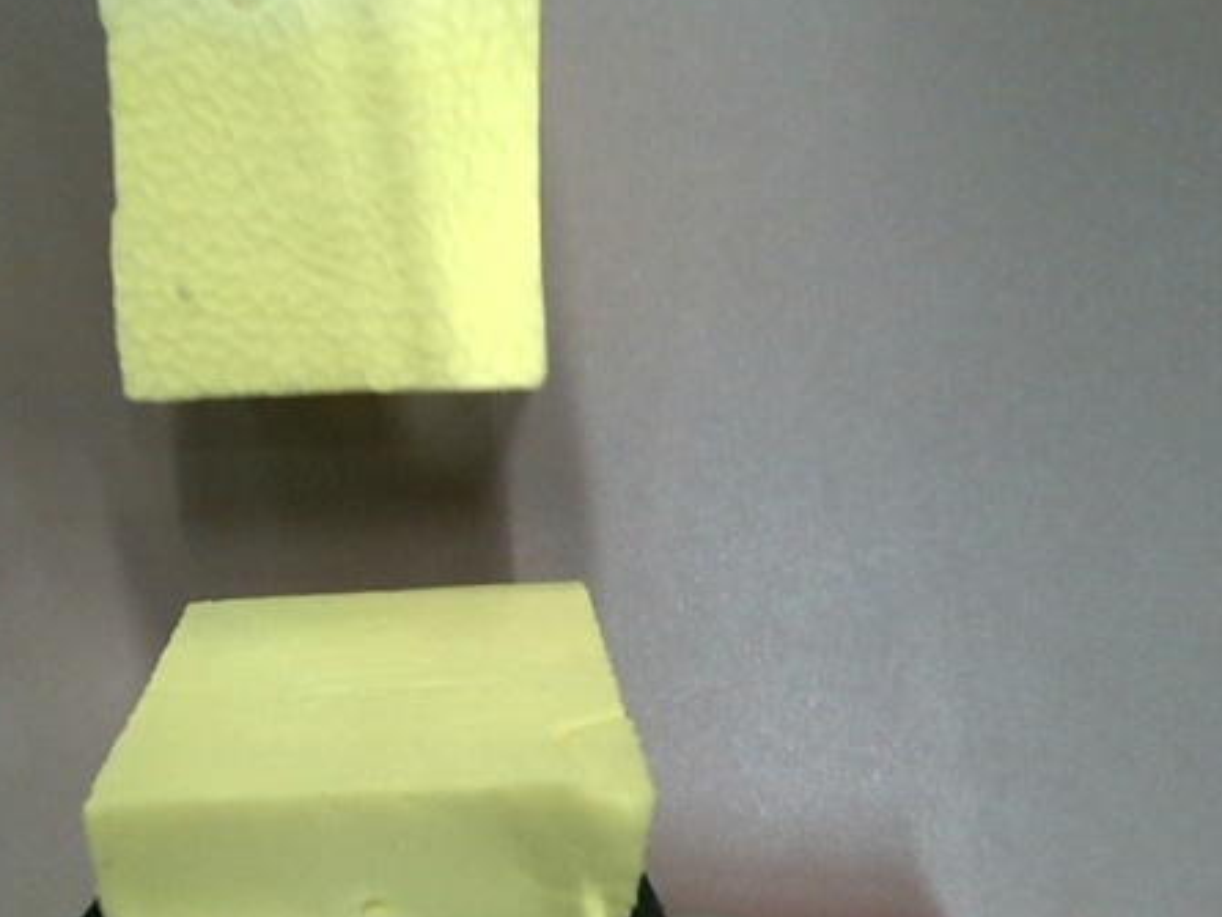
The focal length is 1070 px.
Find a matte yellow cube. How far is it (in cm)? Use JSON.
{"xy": [328, 102], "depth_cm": 14.5}
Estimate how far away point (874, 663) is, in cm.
21.0
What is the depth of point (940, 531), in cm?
20.6
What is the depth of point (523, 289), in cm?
14.7
